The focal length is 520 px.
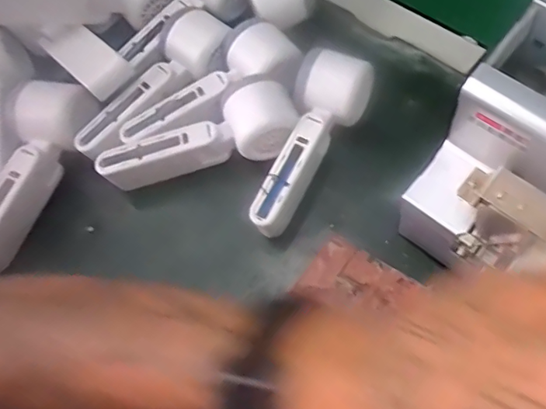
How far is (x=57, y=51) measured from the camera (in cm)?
46.8

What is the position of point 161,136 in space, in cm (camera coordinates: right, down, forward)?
(-9.1, -5.8, 44.4)

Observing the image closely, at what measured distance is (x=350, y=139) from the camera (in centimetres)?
45.4

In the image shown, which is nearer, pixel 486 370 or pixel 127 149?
pixel 486 370

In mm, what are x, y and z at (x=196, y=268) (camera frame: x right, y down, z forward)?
(-63, 54, 456)

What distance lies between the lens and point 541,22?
1.036 feet

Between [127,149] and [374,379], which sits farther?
[127,149]

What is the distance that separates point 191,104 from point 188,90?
0.043 ft

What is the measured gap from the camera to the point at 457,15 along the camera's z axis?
0.696 m

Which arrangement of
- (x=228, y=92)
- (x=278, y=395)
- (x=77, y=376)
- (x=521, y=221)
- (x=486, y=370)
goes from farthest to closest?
(x=228, y=92) → (x=521, y=221) → (x=77, y=376) → (x=278, y=395) → (x=486, y=370)

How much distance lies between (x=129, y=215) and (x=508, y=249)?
1.034 ft

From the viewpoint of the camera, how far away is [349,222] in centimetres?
43.6

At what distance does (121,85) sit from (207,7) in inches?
4.60

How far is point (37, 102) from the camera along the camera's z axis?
0.453 meters

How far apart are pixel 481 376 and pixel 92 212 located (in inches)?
14.31

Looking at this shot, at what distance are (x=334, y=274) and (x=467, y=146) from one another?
0.131 m

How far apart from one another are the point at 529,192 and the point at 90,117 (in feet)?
1.161

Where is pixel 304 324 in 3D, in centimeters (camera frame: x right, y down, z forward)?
(1.5, 5.4, 23.6)

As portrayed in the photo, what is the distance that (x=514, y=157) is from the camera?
1.068 feet

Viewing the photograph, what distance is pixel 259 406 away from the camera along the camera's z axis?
0.734 feet

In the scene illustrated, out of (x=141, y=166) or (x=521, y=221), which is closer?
(x=521, y=221)

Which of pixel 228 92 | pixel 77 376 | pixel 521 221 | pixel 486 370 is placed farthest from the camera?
pixel 228 92

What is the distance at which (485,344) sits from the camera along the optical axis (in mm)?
199
